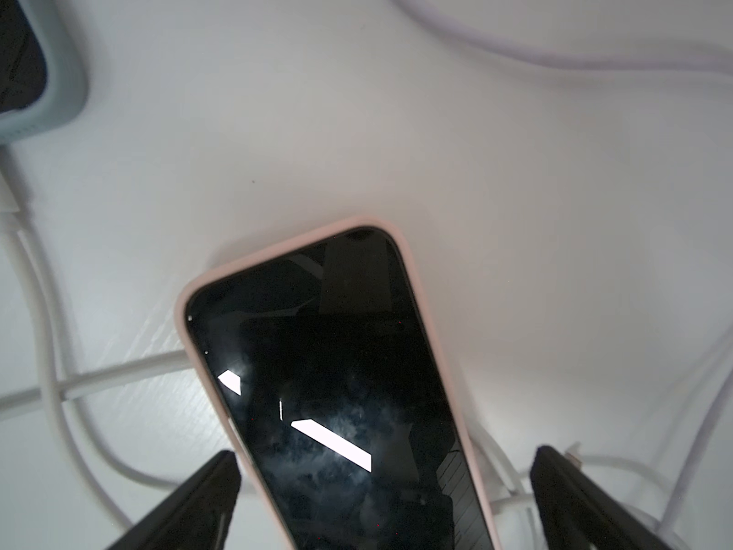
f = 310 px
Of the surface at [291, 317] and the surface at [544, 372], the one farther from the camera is the surface at [544, 372].
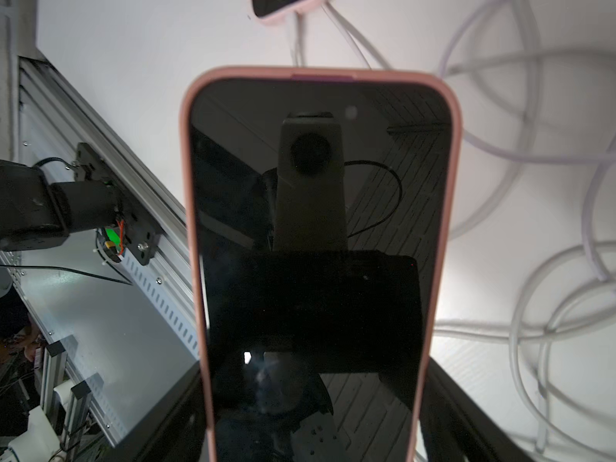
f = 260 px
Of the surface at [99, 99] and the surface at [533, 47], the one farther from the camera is the surface at [99, 99].
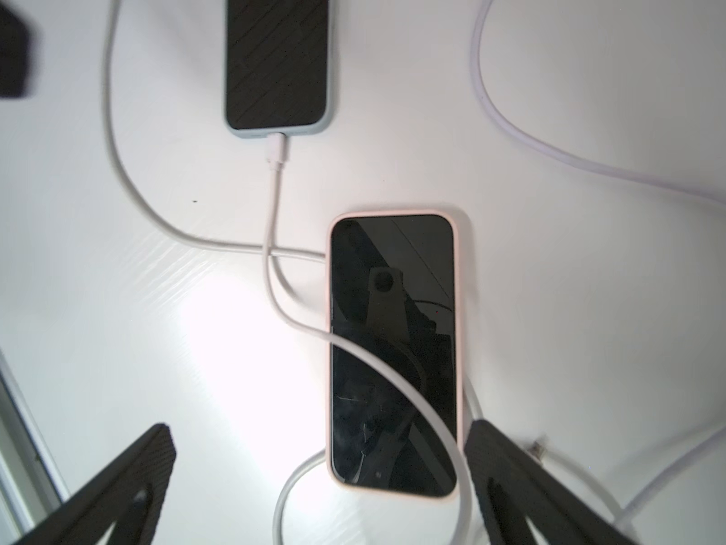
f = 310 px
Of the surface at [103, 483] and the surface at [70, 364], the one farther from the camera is the surface at [70, 364].
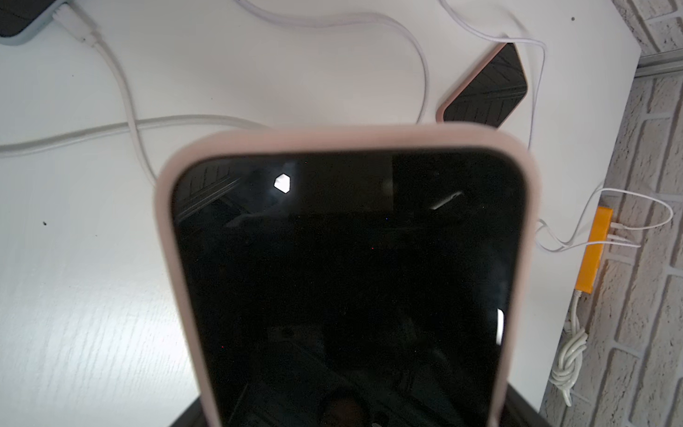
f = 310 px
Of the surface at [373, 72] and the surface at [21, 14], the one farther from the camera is the surface at [373, 72].
